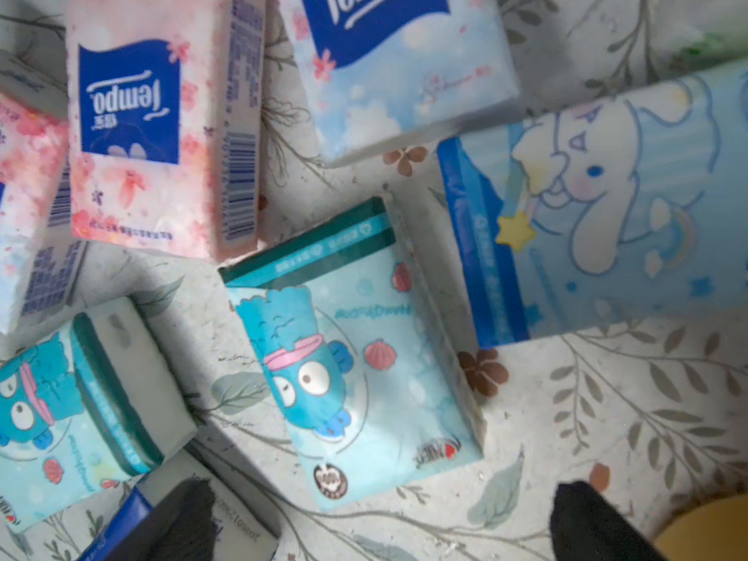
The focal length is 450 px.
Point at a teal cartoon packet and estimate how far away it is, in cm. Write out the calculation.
Location: (334, 306)
Edge pixels: (304, 233), (407, 481)
Span in the image = sqrt((407 - 304)^2 + (481 - 233)^2) = 269 px
Actual span ≈ 7.2 cm
Depth = focal length * actual span / span in the image = 450 * 7.2 / 269 = 12.0 cm
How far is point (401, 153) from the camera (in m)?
0.145
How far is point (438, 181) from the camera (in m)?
0.144
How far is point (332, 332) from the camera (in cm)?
12.5
